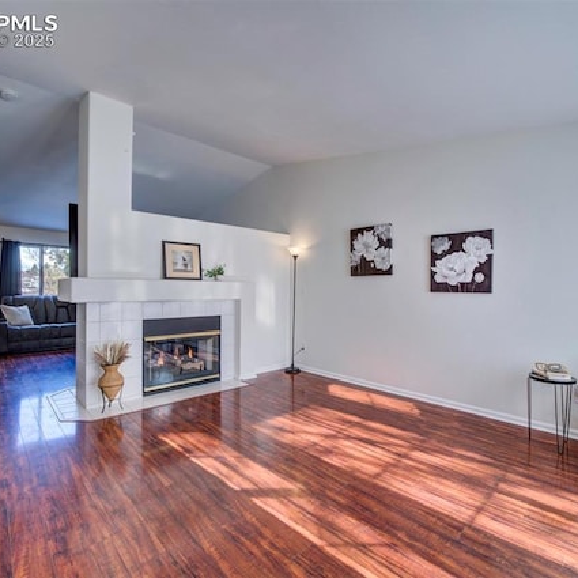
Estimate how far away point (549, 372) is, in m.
3.002
